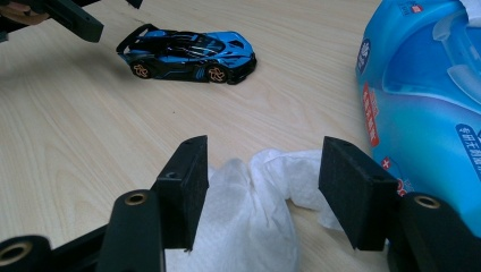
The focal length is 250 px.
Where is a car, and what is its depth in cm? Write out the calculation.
Position in the image: (186, 56)
Edge pixels: (116, 49), (255, 57)
Apparent span = sqrt((255 - 116)**2 + (57 - 49)**2) = 139 px
True span ~ 15.4 cm
Distance = focal length * true span / apparent span = 250 * 15.4 / 139 = 27.7 cm
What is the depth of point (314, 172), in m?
0.155
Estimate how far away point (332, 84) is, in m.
0.236
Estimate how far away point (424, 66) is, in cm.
13.5
